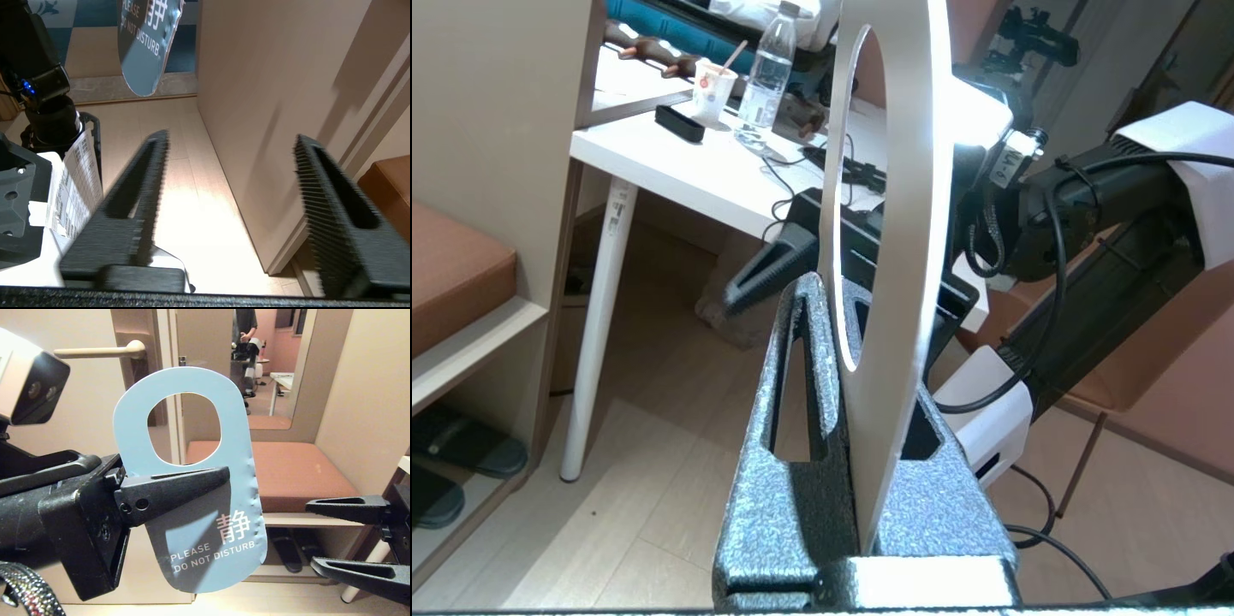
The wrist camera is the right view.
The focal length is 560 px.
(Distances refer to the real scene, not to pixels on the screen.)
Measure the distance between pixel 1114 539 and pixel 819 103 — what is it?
1466mm

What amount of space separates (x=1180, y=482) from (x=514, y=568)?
218.6 cm

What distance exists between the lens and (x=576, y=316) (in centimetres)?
115.3

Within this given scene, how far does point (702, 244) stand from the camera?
201.9 centimetres

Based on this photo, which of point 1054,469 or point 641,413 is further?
point 1054,469

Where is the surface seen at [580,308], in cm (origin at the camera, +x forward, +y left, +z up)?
(114.2, 52.2, -0.1)

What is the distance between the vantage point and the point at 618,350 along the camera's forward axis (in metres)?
1.444

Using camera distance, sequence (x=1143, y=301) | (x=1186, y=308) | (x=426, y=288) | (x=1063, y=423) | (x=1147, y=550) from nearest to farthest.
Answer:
(x=1143, y=301) < (x=426, y=288) < (x=1186, y=308) < (x=1147, y=550) < (x=1063, y=423)

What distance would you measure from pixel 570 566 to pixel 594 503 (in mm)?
139

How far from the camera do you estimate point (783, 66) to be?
2.974 ft

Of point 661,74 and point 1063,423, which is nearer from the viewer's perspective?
point 661,74

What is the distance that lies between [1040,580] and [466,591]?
1.249 meters

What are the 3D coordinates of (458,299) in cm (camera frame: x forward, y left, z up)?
(71.1, 49.7, 1.1)

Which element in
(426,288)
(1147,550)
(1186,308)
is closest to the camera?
(426,288)

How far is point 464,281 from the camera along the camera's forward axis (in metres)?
0.712

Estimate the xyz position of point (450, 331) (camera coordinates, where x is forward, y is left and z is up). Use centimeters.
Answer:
(72.0, 51.5, -3.2)

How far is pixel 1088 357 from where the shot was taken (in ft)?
1.662

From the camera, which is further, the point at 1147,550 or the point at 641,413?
the point at 1147,550

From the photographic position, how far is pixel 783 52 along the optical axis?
89.4cm

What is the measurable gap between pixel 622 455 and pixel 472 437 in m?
0.319

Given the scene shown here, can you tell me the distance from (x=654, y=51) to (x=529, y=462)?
838mm

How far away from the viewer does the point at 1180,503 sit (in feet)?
6.520

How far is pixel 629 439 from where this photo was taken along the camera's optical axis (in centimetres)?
122.8
